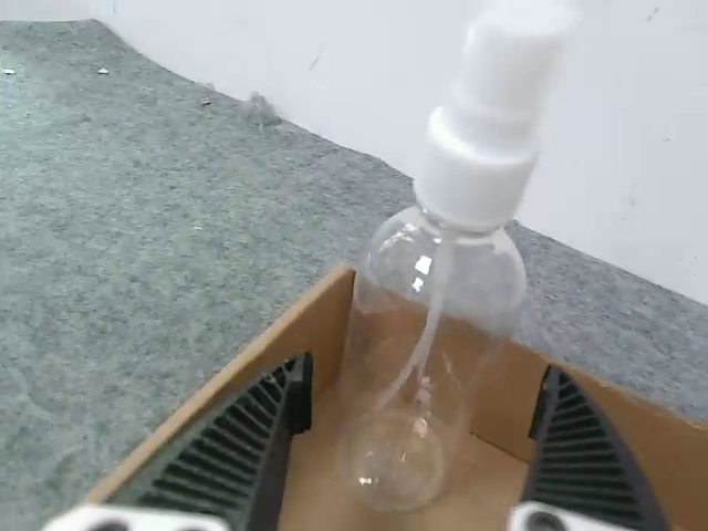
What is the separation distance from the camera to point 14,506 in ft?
0.48

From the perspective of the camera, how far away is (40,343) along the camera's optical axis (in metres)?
0.19

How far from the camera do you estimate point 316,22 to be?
336mm

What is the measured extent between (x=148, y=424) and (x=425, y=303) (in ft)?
0.38

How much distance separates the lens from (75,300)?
0.21m

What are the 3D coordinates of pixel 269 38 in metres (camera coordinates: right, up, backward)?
(-0.070, 0.166, -0.365)

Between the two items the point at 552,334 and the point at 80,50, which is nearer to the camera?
the point at 552,334

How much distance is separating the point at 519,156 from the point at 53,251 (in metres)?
0.23

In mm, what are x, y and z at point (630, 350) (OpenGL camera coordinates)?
(125, -39, -236)

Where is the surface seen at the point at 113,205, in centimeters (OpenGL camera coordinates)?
(-13.6, 3.3, -27.2)

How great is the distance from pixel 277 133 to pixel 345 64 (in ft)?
0.24

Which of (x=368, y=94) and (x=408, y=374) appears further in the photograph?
(x=368, y=94)

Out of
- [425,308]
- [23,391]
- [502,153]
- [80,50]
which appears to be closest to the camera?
[502,153]

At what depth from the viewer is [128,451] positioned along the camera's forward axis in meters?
0.17

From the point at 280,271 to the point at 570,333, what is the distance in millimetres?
144

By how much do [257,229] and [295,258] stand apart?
0.104 feet

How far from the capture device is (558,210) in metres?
0.30

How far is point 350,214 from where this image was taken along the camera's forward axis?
29.8cm

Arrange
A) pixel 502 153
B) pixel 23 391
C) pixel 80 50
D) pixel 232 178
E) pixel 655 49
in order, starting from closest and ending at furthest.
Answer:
pixel 502 153
pixel 23 391
pixel 655 49
pixel 232 178
pixel 80 50

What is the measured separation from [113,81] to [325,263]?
279 mm

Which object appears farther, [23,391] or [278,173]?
[278,173]

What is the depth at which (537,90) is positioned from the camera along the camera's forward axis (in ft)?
0.27

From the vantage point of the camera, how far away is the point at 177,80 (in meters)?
0.43
